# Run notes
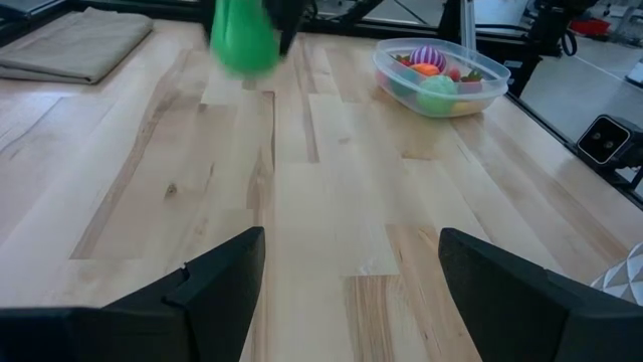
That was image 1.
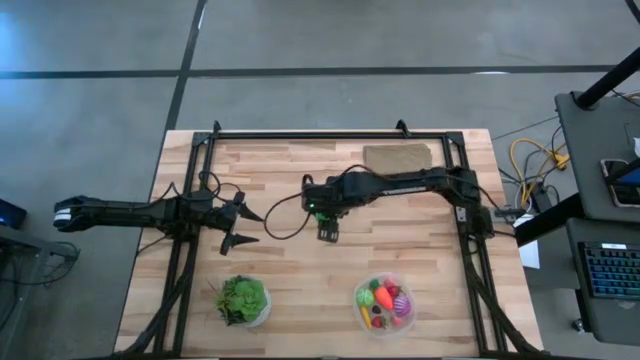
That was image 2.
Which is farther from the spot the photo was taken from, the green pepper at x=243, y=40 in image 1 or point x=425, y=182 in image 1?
It's point x=425, y=182 in image 1.

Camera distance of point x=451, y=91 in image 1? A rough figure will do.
Roughly 403 millimetres from the viewpoint.

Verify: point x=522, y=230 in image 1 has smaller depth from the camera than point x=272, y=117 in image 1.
Yes.

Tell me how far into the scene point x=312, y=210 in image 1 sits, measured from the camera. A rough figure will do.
275 millimetres.

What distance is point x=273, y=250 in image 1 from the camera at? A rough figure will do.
Roughly 239 millimetres from the viewpoint.

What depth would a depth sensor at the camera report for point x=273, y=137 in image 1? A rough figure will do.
About 352 millimetres.

